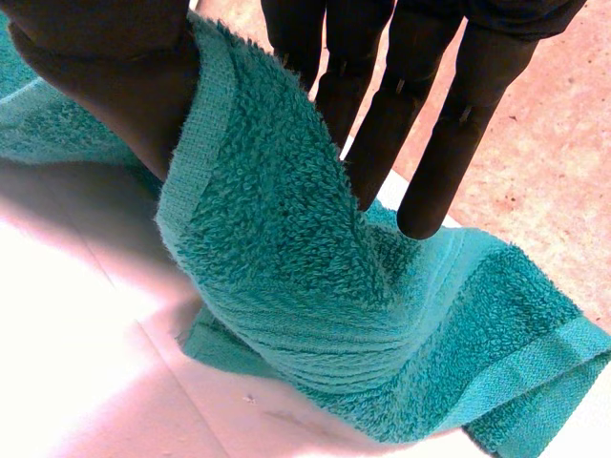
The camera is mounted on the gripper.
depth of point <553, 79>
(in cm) 49.0 centimeters
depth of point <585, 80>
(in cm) 47.1 centimeters
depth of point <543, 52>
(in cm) 49.3 centimeters
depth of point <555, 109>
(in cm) 49.2 centimeters
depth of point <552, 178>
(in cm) 50.2 centimeters
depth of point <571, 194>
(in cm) 49.1 centimeters
